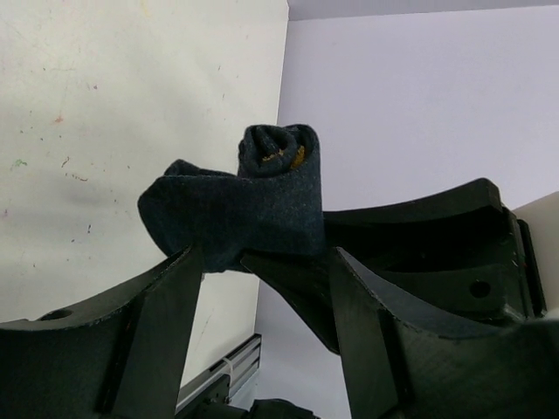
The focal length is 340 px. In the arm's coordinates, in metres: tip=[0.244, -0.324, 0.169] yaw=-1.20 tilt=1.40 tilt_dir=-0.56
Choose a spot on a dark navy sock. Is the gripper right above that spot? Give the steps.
Dark navy sock: pixel (265, 209)
Going straight down, the gripper lands at: (264, 252)
Offset right in the picture ≈ -0.004 m
Offset up in the picture ≈ 0.021 m
Picture right, in the arm's axes = (cos(yaw), sin(yaw)) = (cos(-1.20), sin(-1.20)) = (0.362, -0.932)
Picture up, in the arm's axes = (-sin(yaw), cos(yaw)) = (0.932, 0.362)
Move = offset right × picture right + offset up × picture up = -0.004 × (0.362, -0.932) + 0.021 × (0.932, 0.362) = (0.018, 0.011) m
Goal = tip + move = (0.244, -0.324) + (0.018, 0.011) = (0.262, -0.313) m
Distance to move = √(0.018² + 0.011²) = 0.021 m
Lined up (within 0.02 m)? 0.021 ≥ 0.02, so no
